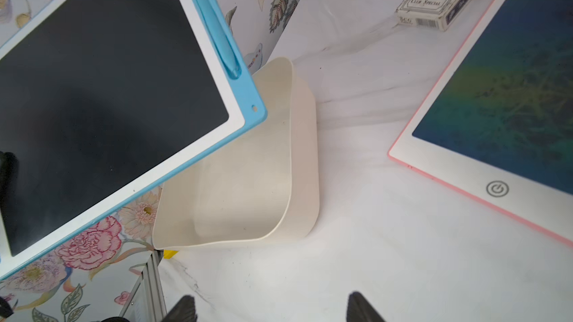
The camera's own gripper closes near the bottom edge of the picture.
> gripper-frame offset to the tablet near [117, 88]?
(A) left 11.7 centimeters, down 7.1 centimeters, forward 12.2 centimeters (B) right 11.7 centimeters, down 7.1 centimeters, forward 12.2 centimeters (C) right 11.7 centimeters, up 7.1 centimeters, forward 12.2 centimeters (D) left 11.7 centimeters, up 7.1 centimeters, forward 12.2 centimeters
(D)
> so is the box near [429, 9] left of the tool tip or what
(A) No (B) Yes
(A)
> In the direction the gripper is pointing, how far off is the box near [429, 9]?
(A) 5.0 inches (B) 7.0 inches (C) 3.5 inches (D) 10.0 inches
(D)
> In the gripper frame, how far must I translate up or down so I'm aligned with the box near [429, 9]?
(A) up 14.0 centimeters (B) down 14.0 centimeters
(A)
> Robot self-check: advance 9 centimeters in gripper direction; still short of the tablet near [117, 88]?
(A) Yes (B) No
(A)
